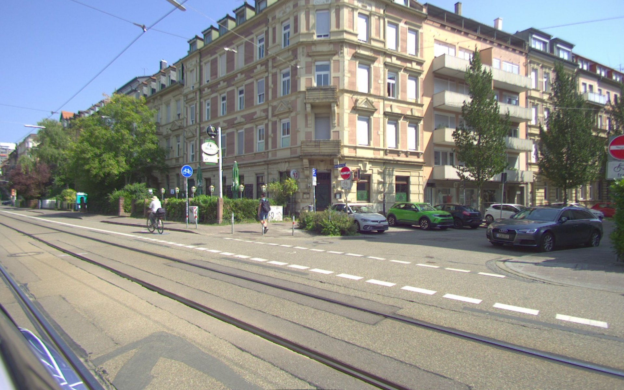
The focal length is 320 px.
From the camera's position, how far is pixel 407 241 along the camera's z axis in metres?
12.7

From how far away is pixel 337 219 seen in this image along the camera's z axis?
14470mm

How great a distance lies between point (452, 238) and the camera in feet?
45.3

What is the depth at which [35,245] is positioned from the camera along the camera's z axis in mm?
11065

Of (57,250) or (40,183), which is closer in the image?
(57,250)

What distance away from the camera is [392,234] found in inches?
622

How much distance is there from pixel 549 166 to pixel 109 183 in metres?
39.0

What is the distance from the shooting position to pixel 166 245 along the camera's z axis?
10930 millimetres

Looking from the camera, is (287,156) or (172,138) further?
(172,138)

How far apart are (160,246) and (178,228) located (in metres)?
6.53

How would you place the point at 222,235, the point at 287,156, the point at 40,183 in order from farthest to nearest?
1. the point at 40,183
2. the point at 287,156
3. the point at 222,235

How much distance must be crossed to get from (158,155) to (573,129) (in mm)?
35563

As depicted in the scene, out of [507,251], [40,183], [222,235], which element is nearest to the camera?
[507,251]

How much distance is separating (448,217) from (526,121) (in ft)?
68.2

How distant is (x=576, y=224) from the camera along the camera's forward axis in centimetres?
836

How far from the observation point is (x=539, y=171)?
31.8 meters

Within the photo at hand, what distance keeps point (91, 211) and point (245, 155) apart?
20657 millimetres

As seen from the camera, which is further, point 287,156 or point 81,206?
point 81,206

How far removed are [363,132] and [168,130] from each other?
77.7 feet

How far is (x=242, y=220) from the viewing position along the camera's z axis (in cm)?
1942

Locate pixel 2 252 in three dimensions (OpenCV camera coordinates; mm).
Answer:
(-9093, 1689, 9689)

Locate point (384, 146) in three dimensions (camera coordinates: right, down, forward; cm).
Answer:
(566, -335, 2357)

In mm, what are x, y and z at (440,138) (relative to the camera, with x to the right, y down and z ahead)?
(10335, -4180, 25186)
